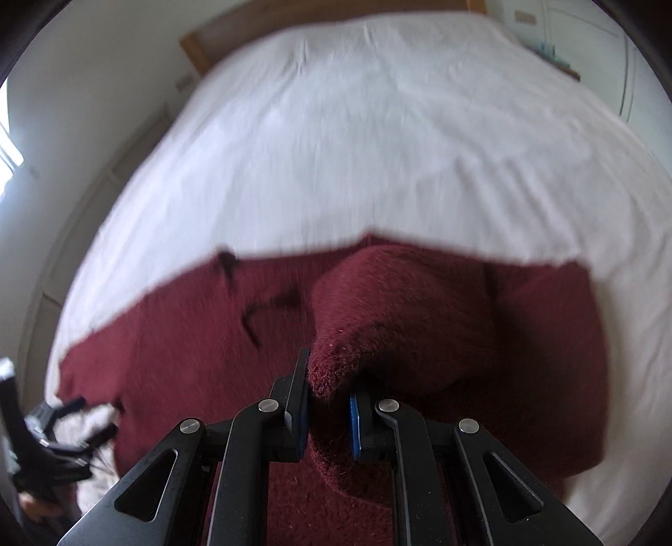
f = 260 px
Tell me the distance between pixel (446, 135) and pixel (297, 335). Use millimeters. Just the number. 363
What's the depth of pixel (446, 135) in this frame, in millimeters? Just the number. 331
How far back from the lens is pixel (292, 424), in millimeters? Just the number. 70
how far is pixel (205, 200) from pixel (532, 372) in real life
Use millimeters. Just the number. 544
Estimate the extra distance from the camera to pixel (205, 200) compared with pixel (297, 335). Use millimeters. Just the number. 189
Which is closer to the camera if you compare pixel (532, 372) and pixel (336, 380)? pixel (336, 380)
